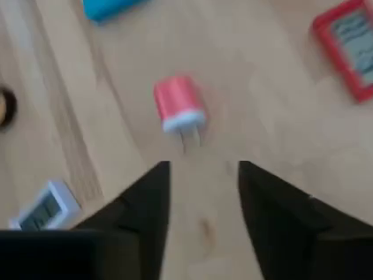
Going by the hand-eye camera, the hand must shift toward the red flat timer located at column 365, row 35 up.
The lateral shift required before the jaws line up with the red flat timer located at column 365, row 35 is 10.5 centimeters right.
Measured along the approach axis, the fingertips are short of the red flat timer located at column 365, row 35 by 8.6 centimeters.
